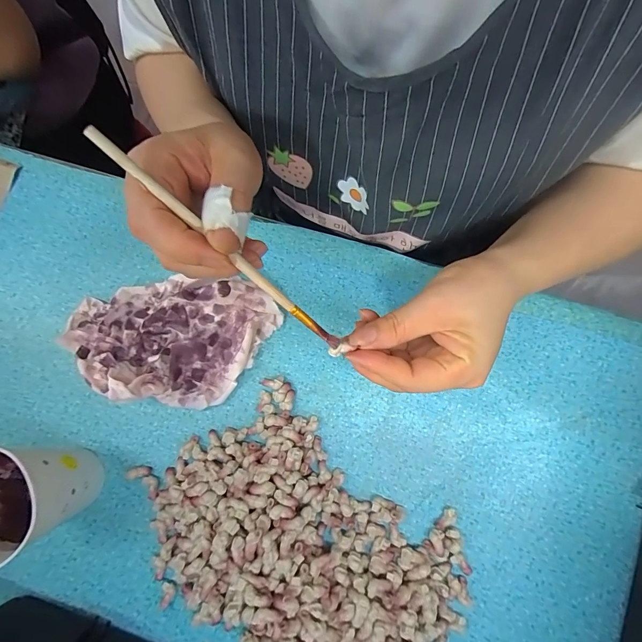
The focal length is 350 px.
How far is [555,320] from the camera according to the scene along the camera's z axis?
32.2 centimetres

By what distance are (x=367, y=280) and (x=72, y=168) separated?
1.082ft

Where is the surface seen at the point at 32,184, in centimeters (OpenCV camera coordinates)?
(-30.0, -14.2, 36.9)

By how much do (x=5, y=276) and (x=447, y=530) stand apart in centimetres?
46.7

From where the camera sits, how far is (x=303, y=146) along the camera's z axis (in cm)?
27.6

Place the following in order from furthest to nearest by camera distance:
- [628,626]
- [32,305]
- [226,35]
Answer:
[32,305] → [628,626] → [226,35]

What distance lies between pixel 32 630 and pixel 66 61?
0.641 meters

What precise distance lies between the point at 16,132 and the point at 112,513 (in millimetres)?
541

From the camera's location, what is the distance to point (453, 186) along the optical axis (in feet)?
0.825

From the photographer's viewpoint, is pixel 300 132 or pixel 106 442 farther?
pixel 106 442

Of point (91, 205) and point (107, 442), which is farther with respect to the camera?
point (91, 205)

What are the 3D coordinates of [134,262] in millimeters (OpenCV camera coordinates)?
(-182, -57, 346)

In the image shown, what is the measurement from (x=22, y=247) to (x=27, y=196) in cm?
5.6

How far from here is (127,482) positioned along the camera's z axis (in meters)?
0.304

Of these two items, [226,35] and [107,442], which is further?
[107,442]

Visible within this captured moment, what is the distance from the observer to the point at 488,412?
0.305m

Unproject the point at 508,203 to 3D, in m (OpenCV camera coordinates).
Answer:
(0.154, -0.096, 0.291)

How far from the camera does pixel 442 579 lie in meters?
0.278

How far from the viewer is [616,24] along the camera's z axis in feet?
0.567

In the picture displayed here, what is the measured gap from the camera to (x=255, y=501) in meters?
0.270

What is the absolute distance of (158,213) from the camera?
0.163 metres

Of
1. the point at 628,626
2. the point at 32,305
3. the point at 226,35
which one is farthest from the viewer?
the point at 32,305

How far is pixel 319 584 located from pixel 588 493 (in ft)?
0.756
